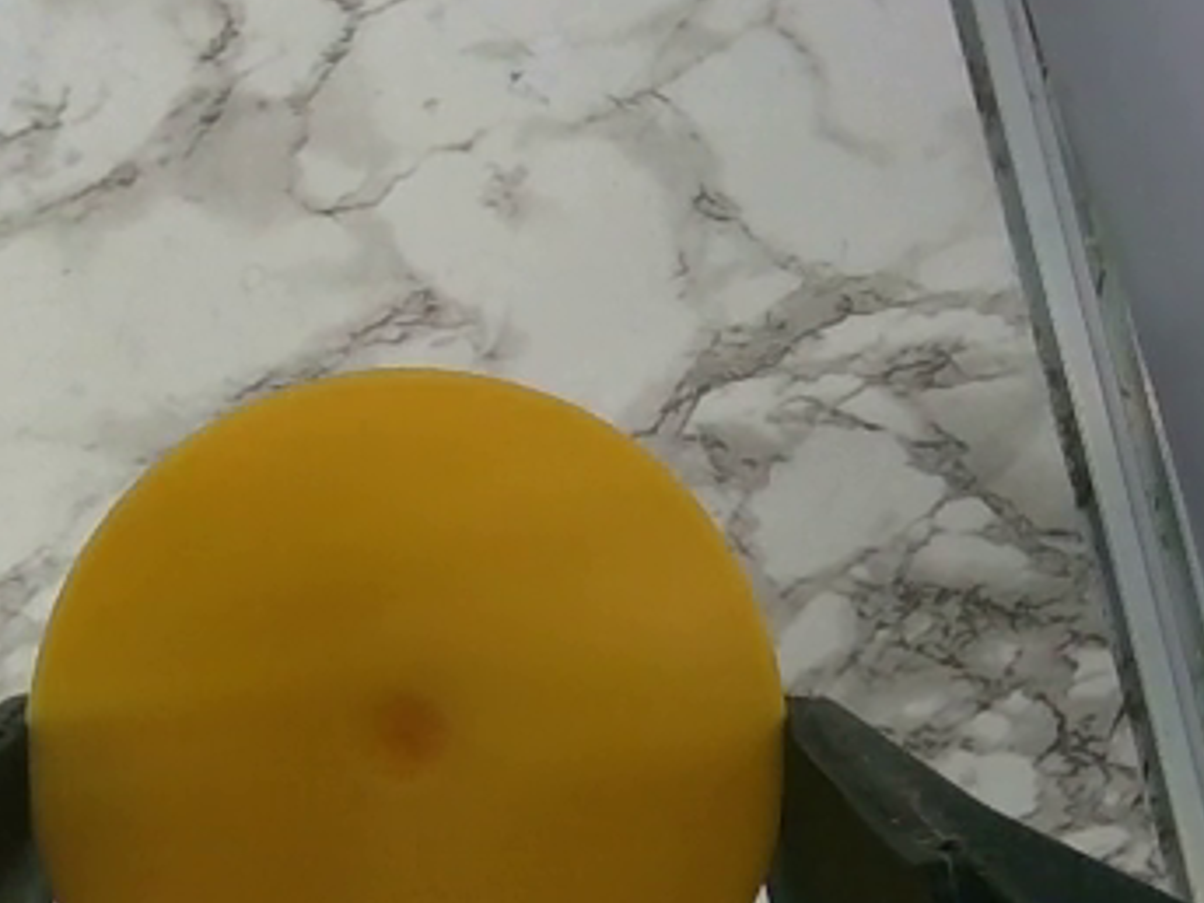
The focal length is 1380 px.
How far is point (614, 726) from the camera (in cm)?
12.7
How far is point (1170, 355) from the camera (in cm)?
43.5
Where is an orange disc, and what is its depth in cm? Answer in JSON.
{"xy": [407, 701], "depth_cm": 12.7}
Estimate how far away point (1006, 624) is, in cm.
40.6
